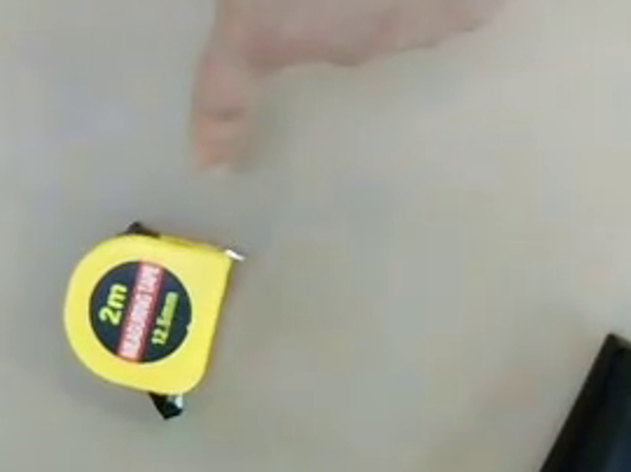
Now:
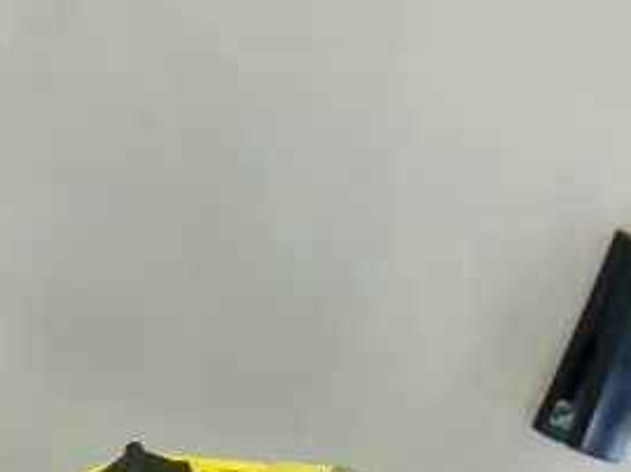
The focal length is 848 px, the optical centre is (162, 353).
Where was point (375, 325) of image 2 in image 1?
[286, 446]
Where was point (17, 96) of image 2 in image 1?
out of view
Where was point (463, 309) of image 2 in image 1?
[402, 430]
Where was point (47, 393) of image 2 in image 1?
out of view
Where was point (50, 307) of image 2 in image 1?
out of view
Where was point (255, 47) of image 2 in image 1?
[139, 94]
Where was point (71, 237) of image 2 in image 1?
out of view
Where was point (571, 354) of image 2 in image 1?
out of view
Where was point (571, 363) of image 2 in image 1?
out of view
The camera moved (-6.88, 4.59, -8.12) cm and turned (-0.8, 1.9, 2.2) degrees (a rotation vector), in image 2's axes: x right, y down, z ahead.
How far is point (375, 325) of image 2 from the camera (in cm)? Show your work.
Match in image 1: (286, 446)
Lens distortion: small
Without the rotation = (286, 446) rotated by (0.8, -1.9, -2.2) degrees = (260, 429)
Shift in x = 260 - 375 = -115 px
Pixels from centre = 260 - 162 = 98 px
Depth = (focal length * move right - pixels from centre * move ahead) / shift = (848 * (-6.88) - 98 * (-8.12)) / (-115) = (-5834.24 - (-795.76)) / (-115) = -5038.48 / (-115) = 43.8 cm
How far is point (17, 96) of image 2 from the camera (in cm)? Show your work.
Match in image 1: out of view, so can't triangulate
Estimated depth: about 40.7 cm
